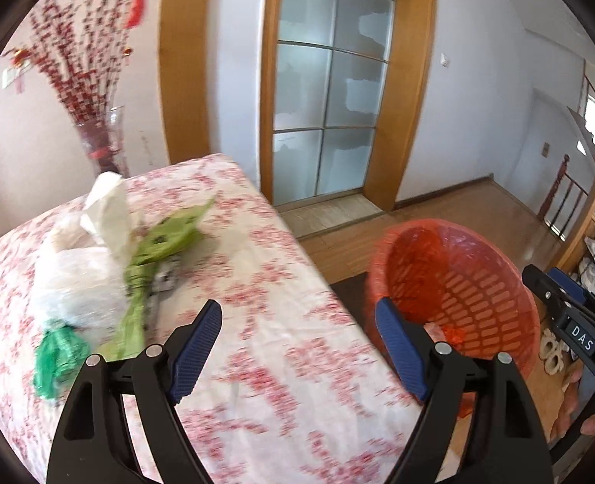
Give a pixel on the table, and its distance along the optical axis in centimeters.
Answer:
(281,393), 14.7 centimeters

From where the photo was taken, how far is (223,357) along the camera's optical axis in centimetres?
16.3

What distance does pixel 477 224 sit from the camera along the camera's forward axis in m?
1.75

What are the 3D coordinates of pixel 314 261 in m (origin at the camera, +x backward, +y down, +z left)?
(-1.298, 0.107, -0.095)

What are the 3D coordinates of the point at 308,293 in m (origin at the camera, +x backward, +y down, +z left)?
(-0.218, 0.048, -0.010)

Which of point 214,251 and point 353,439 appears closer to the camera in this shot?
point 353,439

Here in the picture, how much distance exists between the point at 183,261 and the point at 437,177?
219.2cm

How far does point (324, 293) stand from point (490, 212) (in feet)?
9.09

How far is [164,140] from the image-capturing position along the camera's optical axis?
0.70 metres

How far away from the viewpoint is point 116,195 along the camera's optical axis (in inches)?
7.57

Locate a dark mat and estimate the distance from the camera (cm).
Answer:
[350,285], 53.1 cm

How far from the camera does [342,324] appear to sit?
0.639 ft

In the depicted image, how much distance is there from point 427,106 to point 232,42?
127.9cm

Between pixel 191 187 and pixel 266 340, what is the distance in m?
0.28

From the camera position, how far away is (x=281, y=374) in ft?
0.52

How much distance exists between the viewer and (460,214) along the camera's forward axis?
1835mm

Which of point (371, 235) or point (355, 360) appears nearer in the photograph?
point (355, 360)

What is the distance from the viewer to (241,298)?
20.7cm

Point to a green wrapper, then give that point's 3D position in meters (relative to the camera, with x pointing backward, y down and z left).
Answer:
(162,243), at (-0.206, 0.002, 0.132)

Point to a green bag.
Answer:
(55, 358)
